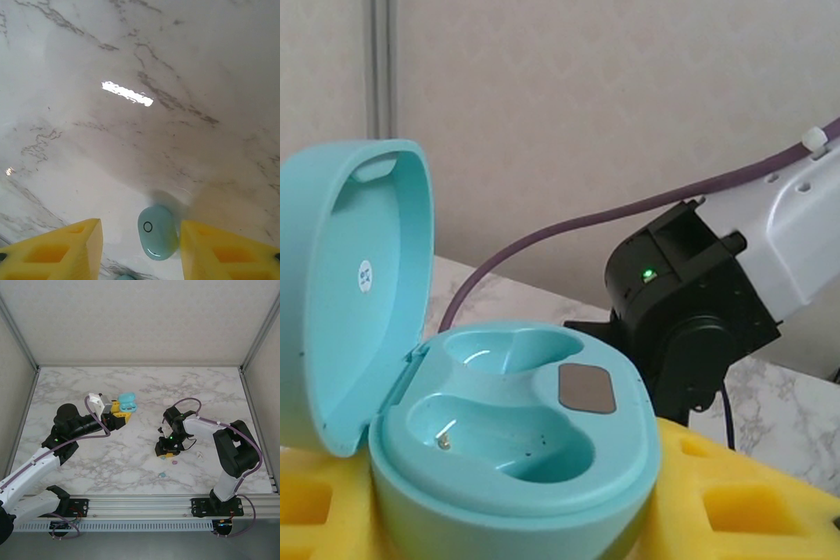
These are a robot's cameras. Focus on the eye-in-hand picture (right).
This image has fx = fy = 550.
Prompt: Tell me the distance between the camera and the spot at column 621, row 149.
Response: about 744 mm

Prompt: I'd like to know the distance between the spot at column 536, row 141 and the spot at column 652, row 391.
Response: about 578 mm

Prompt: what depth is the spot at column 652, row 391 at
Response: about 267 mm

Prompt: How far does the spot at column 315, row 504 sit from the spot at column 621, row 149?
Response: about 717 mm

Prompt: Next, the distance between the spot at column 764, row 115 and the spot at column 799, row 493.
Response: about 672 mm

